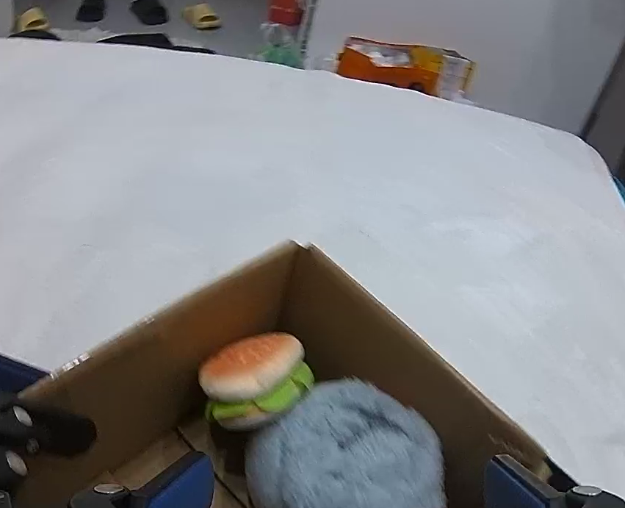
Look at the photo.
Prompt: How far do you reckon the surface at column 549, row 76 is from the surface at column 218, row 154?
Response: About 133.8 cm apart.

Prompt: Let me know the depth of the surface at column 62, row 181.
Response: Approximately 43.8 cm.

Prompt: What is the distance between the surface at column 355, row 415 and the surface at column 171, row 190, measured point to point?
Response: It comes to 28.8 cm.

